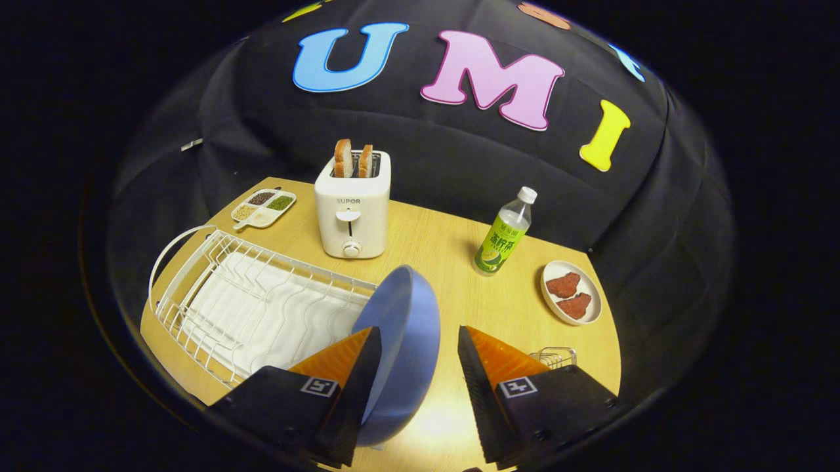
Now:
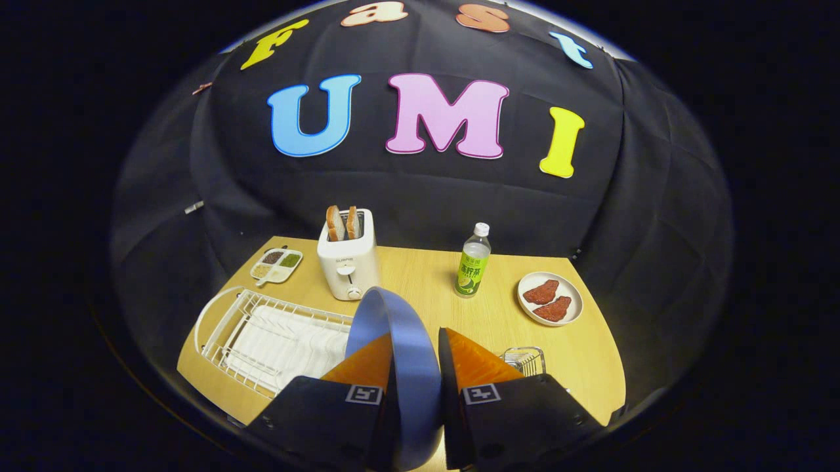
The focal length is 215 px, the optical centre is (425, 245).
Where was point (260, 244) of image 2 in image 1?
[252, 184]
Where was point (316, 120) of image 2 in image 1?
[347, 59]
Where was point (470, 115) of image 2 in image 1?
[521, 82]
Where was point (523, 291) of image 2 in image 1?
[546, 279]
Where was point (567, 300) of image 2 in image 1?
[587, 298]
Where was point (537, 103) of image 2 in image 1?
[590, 92]
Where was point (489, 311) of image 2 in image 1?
[509, 296]
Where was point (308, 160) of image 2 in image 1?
[326, 96]
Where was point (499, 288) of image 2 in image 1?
[521, 272]
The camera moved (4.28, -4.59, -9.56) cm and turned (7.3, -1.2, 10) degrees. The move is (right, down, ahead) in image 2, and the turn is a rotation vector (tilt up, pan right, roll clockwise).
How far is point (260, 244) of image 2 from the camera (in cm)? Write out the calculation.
Match in image 1: (252, 184)
Lens distortion: too large to triangulate
Depth ≈ 71.8 cm
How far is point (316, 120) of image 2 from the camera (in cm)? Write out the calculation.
Match in image 1: (347, 59)
Lens distortion: too large to triangulate
Depth ≈ 46.2 cm
